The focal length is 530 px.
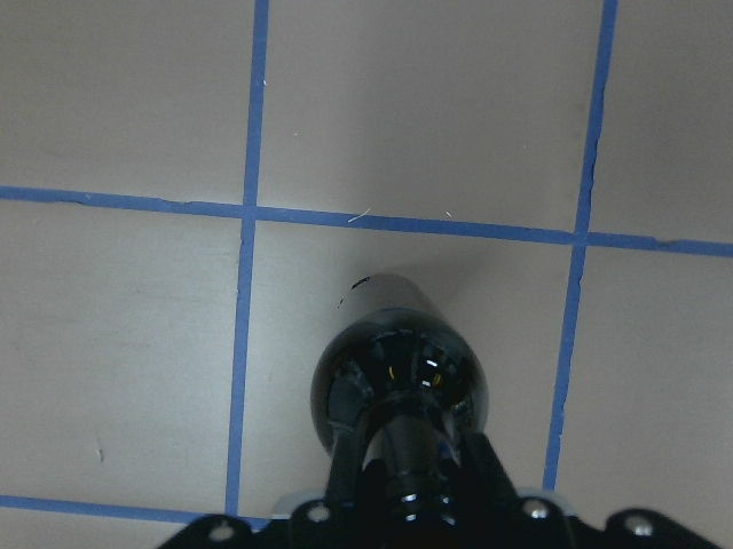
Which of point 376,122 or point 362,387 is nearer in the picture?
point 362,387

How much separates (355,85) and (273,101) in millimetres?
60

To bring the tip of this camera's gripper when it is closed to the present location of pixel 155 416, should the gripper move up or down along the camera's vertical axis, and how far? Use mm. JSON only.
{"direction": "down", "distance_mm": 51}

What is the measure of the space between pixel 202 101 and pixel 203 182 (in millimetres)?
58

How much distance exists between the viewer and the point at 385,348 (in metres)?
0.204

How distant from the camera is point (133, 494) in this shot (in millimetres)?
411

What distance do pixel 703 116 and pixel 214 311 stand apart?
38.0cm

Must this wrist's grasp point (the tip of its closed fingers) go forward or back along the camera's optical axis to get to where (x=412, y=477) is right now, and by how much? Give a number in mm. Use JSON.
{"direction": "back", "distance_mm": 27}

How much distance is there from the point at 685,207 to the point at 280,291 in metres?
0.300

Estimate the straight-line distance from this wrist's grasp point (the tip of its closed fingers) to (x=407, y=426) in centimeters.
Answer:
1.2

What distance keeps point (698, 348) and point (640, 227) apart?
102 millimetres

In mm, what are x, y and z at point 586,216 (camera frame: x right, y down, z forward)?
(156, -41, 383)

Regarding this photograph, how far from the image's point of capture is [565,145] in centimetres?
37.8

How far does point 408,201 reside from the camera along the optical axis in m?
0.384

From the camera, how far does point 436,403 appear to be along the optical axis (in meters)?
0.187

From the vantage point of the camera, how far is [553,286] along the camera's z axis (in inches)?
15.30

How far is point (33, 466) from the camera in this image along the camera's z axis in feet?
1.346

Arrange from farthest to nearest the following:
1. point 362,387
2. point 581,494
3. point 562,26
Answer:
point 581,494 → point 562,26 → point 362,387

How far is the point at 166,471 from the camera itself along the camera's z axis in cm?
40.9

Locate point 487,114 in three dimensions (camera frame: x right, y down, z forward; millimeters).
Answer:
(82, -113, 377)

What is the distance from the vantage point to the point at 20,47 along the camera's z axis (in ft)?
1.236

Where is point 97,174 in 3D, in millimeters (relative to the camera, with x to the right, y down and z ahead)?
(-199, -72, 385)

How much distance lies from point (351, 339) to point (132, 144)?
266 millimetres

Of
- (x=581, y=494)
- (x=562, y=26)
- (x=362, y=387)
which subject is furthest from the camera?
(x=581, y=494)

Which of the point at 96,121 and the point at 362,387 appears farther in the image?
the point at 96,121

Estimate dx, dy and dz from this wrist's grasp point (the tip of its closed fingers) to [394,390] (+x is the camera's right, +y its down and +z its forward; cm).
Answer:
(-0.4, -1.6, 2.9)

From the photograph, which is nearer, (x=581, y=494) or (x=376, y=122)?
(x=376, y=122)
